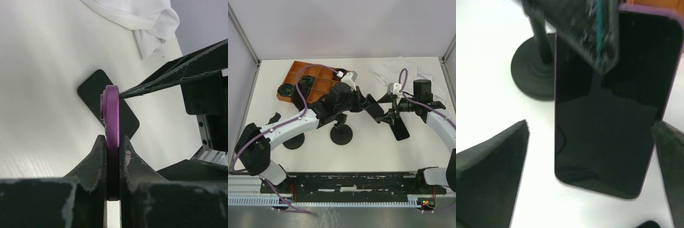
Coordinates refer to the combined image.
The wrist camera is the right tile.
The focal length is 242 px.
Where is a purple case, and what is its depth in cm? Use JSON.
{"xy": [612, 103], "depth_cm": 15.2}
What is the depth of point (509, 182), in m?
0.12
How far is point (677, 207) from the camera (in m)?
0.11
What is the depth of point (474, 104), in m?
0.34
